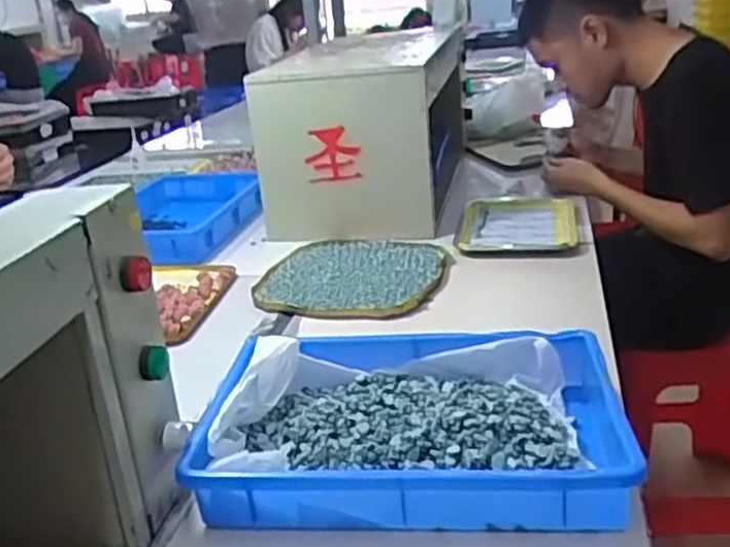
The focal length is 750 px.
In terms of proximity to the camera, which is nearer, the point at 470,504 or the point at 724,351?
the point at 470,504

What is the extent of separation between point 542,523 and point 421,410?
16.2 cm

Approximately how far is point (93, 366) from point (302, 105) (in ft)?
2.571

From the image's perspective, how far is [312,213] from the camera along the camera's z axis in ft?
4.282

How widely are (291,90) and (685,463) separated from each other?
1.475 metres

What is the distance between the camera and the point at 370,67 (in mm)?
1223

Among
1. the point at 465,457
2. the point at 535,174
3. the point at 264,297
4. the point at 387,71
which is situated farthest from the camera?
the point at 535,174

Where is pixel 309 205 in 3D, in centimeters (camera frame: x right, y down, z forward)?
(-9.5, -11.8, 129.9)

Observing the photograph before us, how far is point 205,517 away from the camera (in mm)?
627

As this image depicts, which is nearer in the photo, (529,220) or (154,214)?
(529,220)

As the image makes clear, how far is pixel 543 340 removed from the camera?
761 millimetres

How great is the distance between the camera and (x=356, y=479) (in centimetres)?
58.2

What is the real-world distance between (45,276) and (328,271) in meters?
0.676

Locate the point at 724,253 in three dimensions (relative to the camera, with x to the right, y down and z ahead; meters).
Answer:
(0.594, -0.032, 1.251)

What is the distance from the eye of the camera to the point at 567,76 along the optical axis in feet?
4.803

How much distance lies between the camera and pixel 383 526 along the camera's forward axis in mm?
606

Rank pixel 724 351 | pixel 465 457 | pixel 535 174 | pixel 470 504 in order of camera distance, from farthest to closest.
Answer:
1. pixel 535 174
2. pixel 724 351
3. pixel 465 457
4. pixel 470 504

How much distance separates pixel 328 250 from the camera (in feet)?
4.050

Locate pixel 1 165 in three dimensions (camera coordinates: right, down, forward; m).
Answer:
(-0.795, -0.237, 1.633)

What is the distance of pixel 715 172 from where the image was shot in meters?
1.268

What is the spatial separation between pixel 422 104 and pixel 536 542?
77.1 cm

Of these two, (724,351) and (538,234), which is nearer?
(538,234)

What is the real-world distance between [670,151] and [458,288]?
0.408 meters
